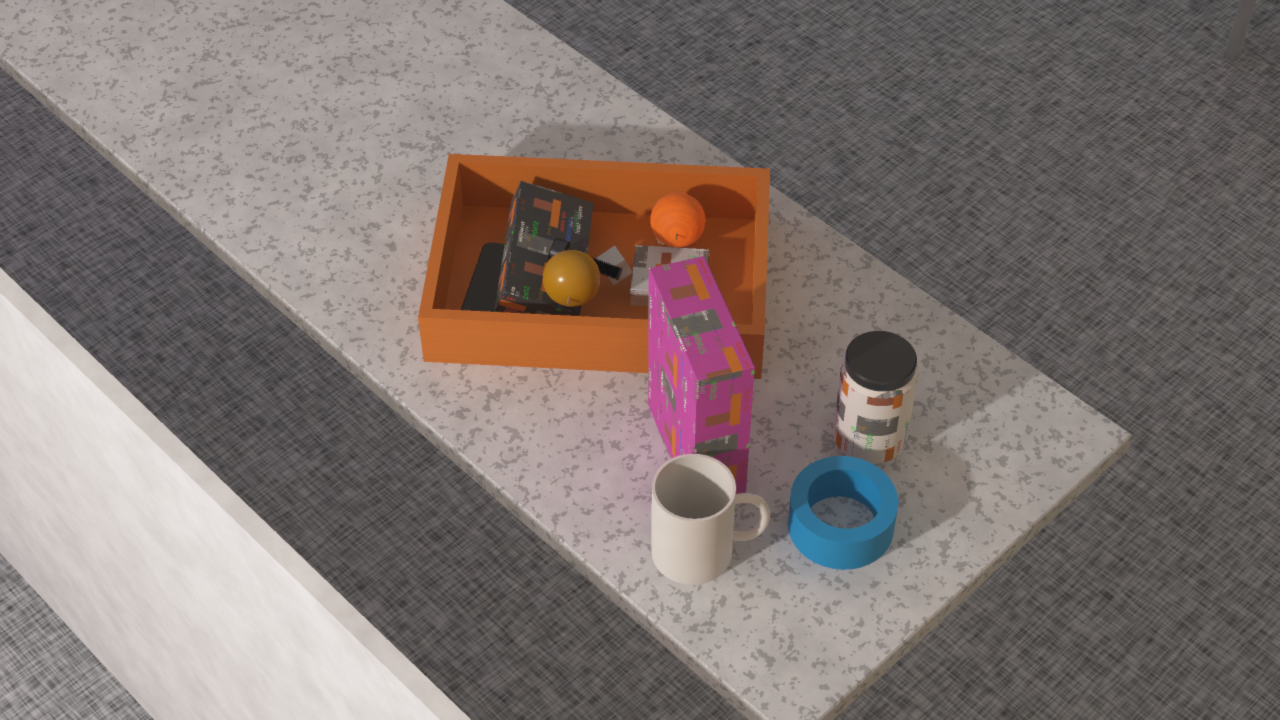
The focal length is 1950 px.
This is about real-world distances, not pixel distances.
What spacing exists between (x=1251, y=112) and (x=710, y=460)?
80.49 inches

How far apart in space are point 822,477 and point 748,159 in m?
1.58

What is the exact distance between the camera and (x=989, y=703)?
110.55 inches

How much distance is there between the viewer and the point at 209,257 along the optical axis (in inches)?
133.08

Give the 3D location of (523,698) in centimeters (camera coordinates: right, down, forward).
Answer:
(-16.8, 48.8, 281.3)

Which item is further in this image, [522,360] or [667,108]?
[667,108]

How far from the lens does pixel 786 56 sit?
372.2cm

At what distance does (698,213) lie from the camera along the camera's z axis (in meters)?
2.25

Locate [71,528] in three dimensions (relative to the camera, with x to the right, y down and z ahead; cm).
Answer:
(-72.4, 21.5, 248.4)

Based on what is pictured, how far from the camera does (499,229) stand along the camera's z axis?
91.57 inches

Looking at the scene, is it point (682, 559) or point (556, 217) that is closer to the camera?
point (682, 559)

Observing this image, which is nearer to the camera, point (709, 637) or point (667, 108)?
point (709, 637)

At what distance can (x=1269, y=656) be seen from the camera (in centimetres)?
285.9

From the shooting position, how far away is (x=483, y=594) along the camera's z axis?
9.610ft

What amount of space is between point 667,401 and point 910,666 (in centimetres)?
96.8

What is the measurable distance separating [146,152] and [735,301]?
0.76 meters

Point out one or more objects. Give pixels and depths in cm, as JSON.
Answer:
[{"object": "jar", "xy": [875, 396], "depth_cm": 201.0}, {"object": "box", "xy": [533, 245], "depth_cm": 222.9}]

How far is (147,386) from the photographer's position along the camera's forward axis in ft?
10.47
